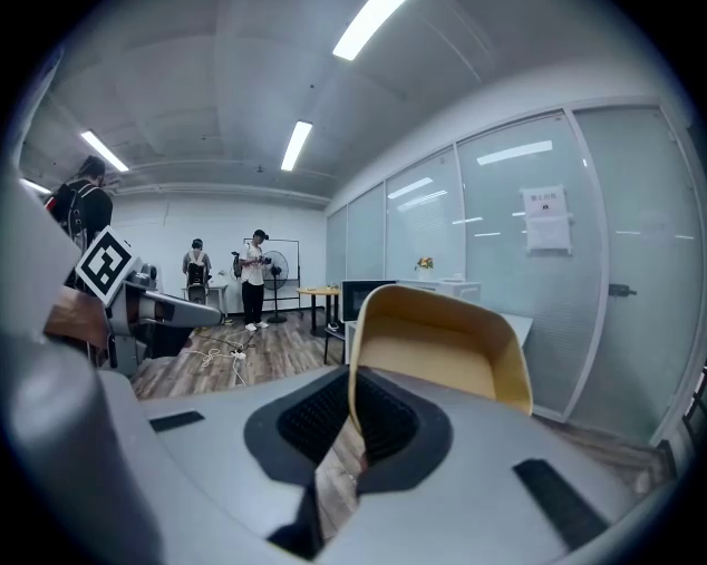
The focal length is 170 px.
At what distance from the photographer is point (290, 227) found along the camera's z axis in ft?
12.260

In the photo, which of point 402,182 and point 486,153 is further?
point 402,182

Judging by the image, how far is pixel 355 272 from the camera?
115.80 inches

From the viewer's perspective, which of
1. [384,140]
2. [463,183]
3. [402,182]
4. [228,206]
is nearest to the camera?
[463,183]

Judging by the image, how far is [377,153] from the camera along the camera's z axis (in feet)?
7.581

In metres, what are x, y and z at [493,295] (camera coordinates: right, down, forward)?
(1.140, 0.110, 1.129)

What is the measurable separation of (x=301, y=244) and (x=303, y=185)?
149.1 centimetres

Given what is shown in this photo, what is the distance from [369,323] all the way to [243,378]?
1897 millimetres

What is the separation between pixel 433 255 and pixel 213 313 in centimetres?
179.5

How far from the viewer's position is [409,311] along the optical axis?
0.143 metres

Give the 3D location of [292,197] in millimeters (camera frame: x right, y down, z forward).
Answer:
(-1411, -1960, 3530)

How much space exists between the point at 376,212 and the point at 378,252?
631 millimetres

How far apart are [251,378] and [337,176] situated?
404.0 centimetres

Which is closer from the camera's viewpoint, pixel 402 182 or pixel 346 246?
pixel 402 182

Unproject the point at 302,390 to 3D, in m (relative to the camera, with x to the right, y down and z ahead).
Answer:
(-0.026, 0.054, 0.074)

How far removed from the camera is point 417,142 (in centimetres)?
165.4

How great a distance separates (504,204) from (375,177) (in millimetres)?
1945

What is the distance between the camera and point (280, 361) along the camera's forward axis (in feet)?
5.826

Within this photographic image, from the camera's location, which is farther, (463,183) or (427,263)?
(463,183)

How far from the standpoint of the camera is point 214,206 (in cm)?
293.7

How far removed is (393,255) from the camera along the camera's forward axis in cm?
213.6

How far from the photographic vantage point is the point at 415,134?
5.464 feet

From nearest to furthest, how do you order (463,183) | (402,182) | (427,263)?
(427,263) → (463,183) → (402,182)
